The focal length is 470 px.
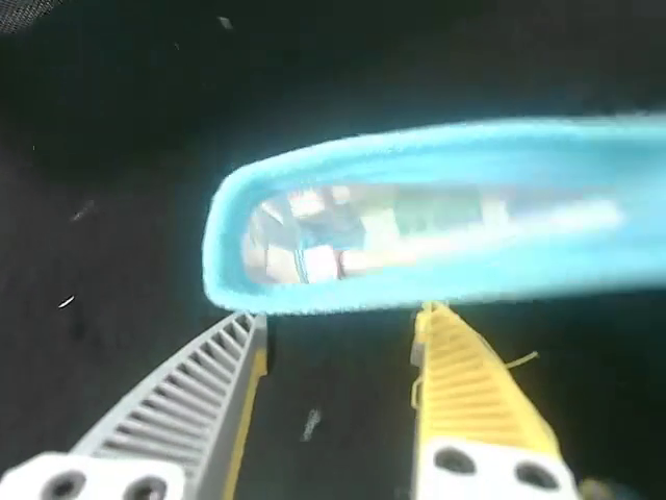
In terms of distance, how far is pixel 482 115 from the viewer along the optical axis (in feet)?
1.144

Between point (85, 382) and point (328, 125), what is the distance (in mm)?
248

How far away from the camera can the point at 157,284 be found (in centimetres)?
33.3

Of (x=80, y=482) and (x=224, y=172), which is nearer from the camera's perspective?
(x=80, y=482)

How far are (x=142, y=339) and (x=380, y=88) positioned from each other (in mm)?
256

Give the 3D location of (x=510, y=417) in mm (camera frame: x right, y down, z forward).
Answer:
(36, 33, 91)

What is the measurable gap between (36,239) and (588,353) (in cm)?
39.0

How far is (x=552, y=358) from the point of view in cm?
27.2

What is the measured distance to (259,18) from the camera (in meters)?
0.430

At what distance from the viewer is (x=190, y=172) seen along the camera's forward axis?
37.1 centimetres

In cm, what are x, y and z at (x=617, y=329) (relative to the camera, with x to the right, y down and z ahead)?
(16.9, 4.9, 27.2)

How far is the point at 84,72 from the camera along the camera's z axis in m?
0.439

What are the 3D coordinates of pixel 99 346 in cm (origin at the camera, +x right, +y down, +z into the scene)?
(-15.0, 6.9, 32.0)

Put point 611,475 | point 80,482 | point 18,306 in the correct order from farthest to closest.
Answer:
point 18,306
point 611,475
point 80,482

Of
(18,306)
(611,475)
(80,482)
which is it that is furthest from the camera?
(18,306)

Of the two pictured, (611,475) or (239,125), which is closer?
(611,475)

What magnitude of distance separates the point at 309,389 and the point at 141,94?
0.295 m

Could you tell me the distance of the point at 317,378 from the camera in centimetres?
28.6

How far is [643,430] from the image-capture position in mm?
249

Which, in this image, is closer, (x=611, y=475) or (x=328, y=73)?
(x=611, y=475)

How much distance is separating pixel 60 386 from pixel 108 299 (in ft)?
0.206

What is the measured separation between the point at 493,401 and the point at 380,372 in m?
0.191

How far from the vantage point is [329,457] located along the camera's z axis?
266 mm
